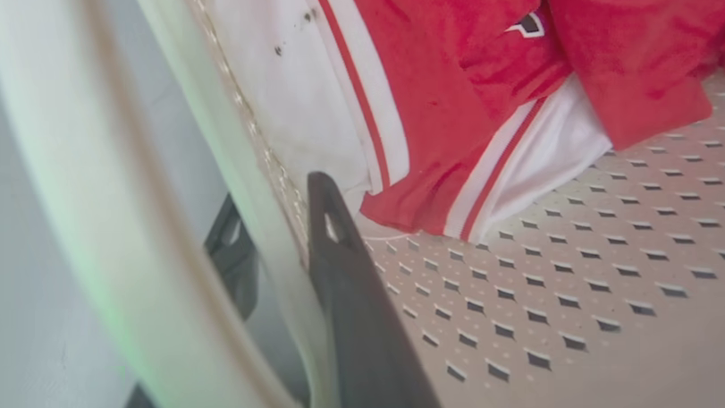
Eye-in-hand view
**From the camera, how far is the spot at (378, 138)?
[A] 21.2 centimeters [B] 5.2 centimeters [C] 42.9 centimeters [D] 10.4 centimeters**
[A]

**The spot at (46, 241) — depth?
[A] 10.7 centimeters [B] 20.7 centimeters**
[B]

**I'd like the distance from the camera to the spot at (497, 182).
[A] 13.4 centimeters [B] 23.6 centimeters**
[B]

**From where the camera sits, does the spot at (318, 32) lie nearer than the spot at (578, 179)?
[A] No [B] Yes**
[B]

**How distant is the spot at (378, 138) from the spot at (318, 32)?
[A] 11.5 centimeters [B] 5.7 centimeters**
[B]

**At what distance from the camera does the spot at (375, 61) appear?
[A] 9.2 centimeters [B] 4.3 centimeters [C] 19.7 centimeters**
[C]

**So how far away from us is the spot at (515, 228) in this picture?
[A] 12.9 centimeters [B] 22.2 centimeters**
[B]

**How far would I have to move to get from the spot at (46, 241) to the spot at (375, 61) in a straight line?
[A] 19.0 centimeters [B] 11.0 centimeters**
[A]

